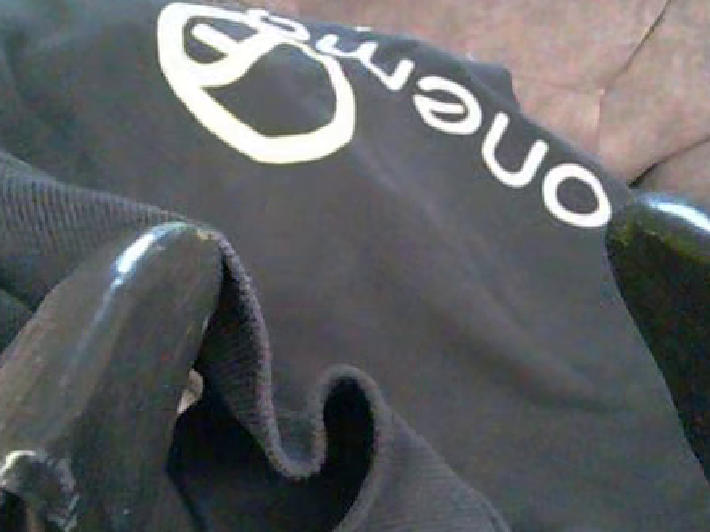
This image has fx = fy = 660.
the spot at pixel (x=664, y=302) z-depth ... 9.2 cm
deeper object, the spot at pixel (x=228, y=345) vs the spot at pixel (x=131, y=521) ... the spot at pixel (x=228, y=345)
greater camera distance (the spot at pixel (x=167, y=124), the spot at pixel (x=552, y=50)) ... the spot at pixel (x=552, y=50)
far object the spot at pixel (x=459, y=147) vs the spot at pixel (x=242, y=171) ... the spot at pixel (x=459, y=147)
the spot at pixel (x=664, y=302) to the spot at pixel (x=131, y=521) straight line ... 7.4 cm
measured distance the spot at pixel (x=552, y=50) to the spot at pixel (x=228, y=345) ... 86.7 cm
